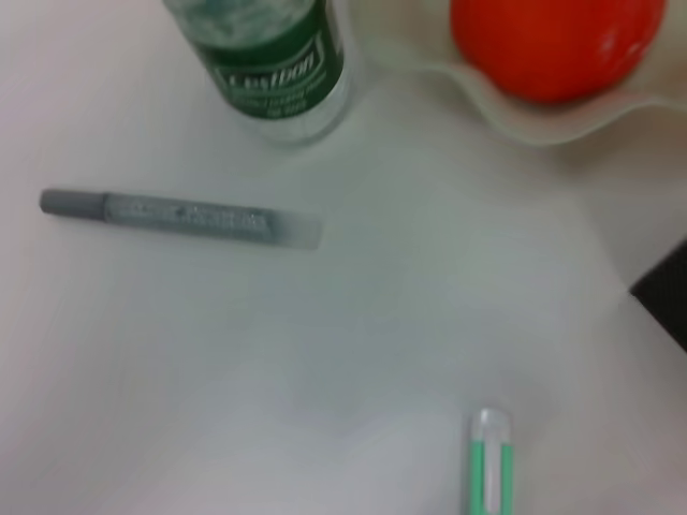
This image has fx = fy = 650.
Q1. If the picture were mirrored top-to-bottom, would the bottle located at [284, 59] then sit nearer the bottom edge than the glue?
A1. yes

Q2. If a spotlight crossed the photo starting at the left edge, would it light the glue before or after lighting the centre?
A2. before

